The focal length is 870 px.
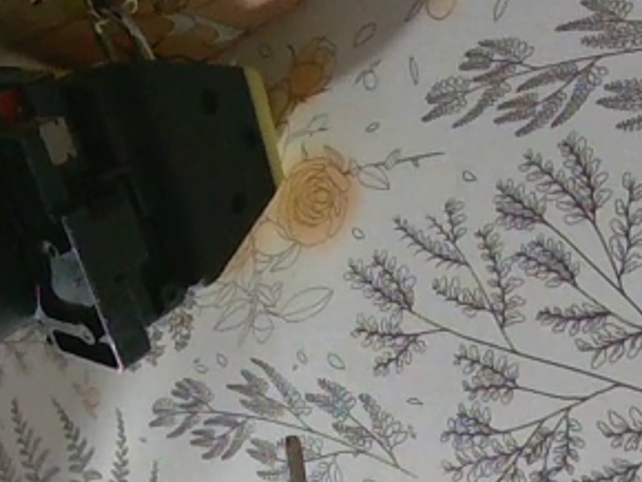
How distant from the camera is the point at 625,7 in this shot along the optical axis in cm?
20.5

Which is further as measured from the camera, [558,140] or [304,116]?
[304,116]

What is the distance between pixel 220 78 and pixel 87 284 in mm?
64

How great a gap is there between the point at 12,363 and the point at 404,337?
201 mm

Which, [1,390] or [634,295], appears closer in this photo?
[634,295]

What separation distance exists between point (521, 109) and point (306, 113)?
7.2 centimetres

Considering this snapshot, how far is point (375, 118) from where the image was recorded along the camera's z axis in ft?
0.819

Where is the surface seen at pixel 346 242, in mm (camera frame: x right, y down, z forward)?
(7, 1, 251)

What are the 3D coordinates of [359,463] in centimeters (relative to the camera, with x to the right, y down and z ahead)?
(1.1, 6.2, 23.8)

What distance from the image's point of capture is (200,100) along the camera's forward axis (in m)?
0.221

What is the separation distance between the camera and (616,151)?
20.2cm

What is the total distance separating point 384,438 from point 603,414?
0.206 feet

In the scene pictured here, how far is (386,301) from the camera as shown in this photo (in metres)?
0.238

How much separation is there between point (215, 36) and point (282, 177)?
5.9 cm

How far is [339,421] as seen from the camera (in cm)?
24.4

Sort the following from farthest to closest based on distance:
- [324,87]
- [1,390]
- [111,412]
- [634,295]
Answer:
[1,390] → [111,412] → [324,87] → [634,295]

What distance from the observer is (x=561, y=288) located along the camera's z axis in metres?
0.206

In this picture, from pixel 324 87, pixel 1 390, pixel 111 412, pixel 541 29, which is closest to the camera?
pixel 541 29

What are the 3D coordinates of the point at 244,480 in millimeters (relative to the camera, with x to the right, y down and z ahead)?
(-24, 75, 265)

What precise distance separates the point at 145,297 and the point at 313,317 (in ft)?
0.203

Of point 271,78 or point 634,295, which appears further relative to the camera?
point 271,78

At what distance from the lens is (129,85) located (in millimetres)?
205

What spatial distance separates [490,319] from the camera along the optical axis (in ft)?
0.711
